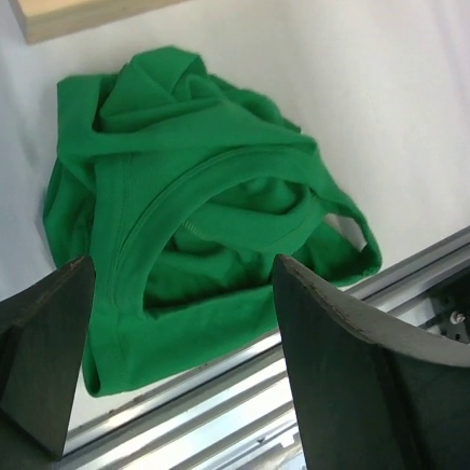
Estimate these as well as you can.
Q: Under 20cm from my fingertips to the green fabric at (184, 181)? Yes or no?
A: Yes
